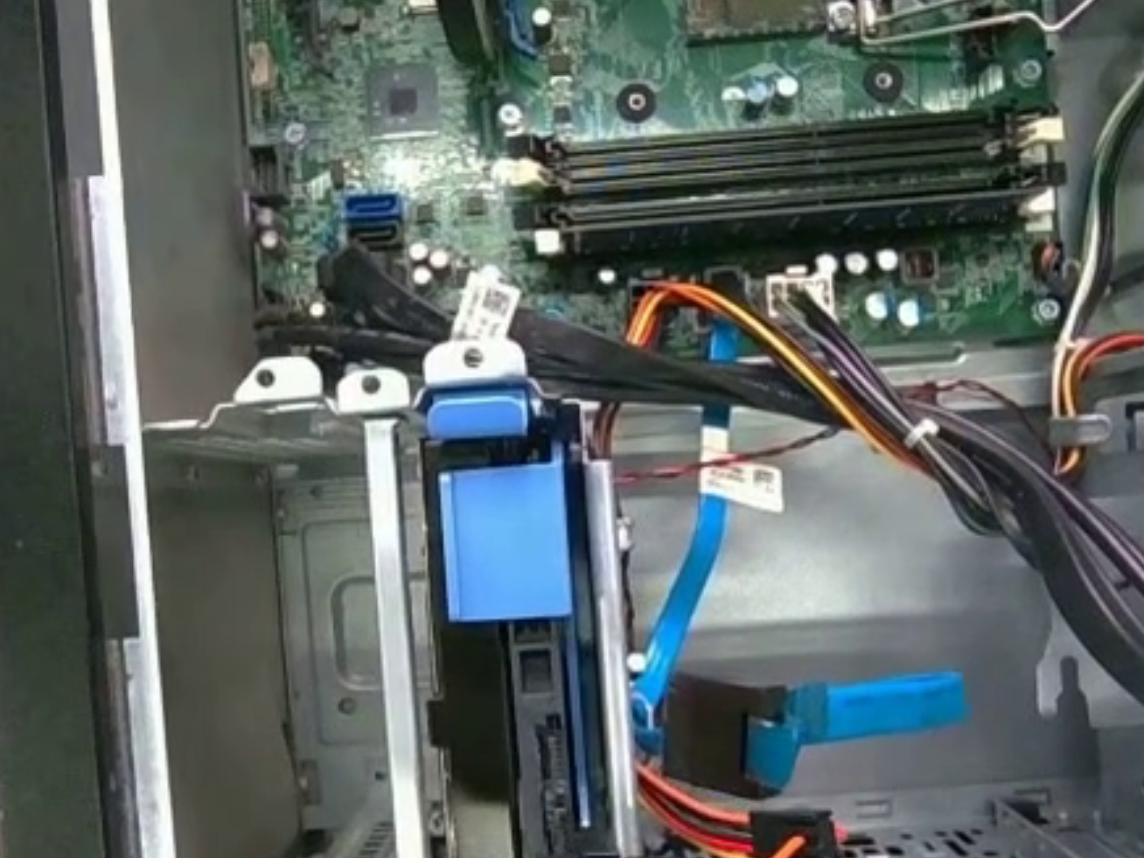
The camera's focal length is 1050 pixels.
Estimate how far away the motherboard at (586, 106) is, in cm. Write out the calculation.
True span ≈ 24.3 cm
Edge pixels: (250, 106), (1048, 106)
Apparent span = 1048 - 250 = 798 px
Depth = focal length * true span / apparent span = 1050 * 24.3 / 798 = 32.0 cm
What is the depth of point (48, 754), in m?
0.165
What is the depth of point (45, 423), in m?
0.165
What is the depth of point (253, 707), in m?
0.287
